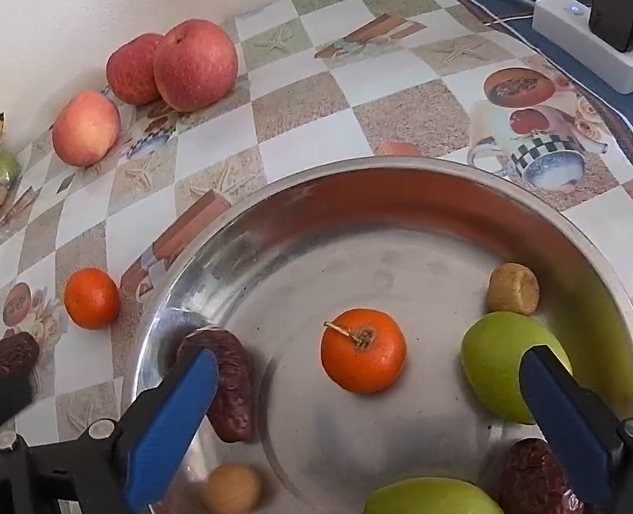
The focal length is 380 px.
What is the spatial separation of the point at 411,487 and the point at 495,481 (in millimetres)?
44

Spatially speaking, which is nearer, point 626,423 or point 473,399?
point 626,423

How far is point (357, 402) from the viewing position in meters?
0.166

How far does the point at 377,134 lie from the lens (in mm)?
225

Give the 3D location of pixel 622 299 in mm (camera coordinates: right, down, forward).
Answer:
(122, 19, 118)

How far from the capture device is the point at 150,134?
0.310 metres

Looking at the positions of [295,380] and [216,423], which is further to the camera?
[295,380]

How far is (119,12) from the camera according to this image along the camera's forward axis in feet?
1.102

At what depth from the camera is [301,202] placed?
7.63 inches

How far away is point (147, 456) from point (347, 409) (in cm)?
11.2

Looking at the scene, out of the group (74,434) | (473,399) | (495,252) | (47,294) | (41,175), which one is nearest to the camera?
(473,399)

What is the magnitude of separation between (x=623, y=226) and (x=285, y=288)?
0.190 meters

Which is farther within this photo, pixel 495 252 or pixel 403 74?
pixel 403 74

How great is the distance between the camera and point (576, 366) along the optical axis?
0.136 meters

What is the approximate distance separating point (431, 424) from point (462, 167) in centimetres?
12.0

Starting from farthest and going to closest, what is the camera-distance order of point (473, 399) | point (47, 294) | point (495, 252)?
point (47, 294) > point (495, 252) > point (473, 399)

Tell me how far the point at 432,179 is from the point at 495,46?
0.162 meters

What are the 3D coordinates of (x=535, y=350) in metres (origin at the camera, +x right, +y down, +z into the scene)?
(0.061, 0.028, 0.094)

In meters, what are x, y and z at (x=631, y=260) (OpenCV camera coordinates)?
(0.164, 0.004, 0.151)

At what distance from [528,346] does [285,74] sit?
0.899ft

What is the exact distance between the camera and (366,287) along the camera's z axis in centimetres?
19.0

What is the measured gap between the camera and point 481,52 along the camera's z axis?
9.33 inches

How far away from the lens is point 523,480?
0.358 ft
